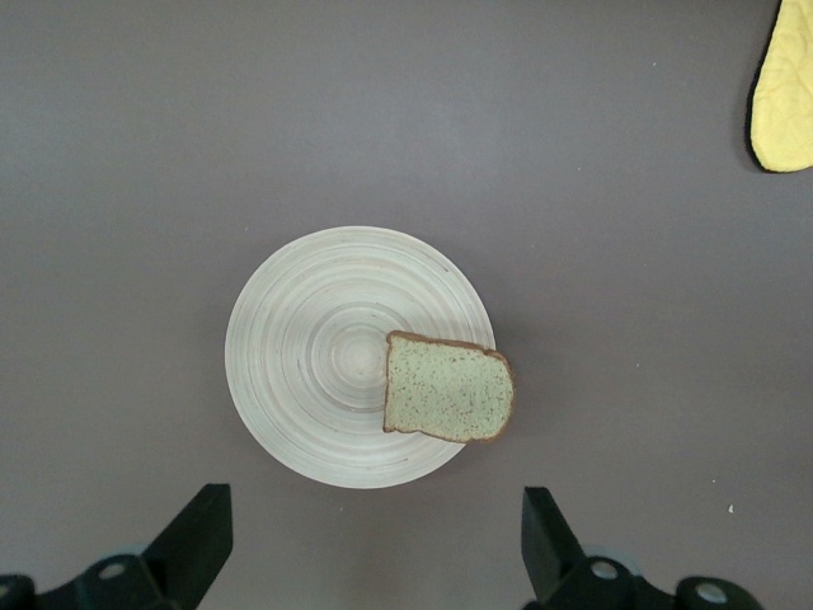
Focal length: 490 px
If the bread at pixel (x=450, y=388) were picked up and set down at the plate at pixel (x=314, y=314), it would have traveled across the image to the left.
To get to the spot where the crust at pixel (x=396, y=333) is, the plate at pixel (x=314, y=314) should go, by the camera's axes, 93 millimetres right, 21 millimetres down and 7 millimetres back.
